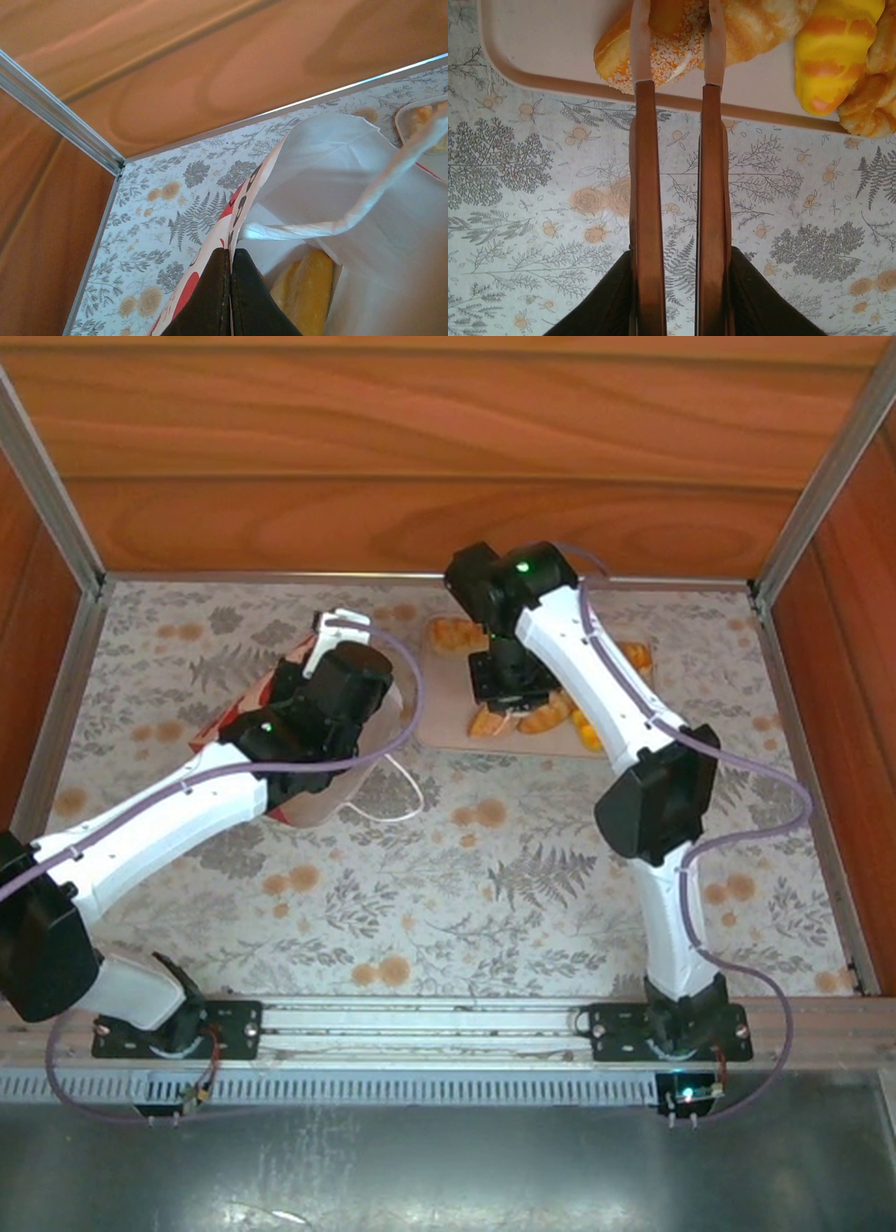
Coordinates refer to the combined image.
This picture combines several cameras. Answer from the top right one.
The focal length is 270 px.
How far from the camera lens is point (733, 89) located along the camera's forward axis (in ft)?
0.802

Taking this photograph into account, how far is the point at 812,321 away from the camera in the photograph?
0.373m

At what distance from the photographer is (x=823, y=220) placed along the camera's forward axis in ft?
1.028

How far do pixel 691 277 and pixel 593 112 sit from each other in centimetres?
21.3

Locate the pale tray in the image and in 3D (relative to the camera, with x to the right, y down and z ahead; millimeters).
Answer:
(539, 42), at (-105, -101, 212)

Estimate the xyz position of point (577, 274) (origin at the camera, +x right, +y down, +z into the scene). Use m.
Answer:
(-0.104, 0.113, 0.297)

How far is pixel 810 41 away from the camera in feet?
0.695

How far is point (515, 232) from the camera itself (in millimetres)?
271

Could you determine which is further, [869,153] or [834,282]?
[834,282]

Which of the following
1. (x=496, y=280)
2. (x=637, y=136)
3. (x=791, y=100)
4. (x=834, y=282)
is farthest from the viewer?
(x=834, y=282)

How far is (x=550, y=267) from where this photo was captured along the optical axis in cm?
29.0

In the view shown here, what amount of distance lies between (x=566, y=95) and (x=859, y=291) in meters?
0.430

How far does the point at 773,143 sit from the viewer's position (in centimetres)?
27.1

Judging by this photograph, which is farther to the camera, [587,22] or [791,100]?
[791,100]

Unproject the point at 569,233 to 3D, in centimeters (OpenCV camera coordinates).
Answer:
(-10.6, 6.4, 27.8)

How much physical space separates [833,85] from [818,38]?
0.038 m

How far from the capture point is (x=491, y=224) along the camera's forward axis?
26.5cm

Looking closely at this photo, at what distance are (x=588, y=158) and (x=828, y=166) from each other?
0.246 m
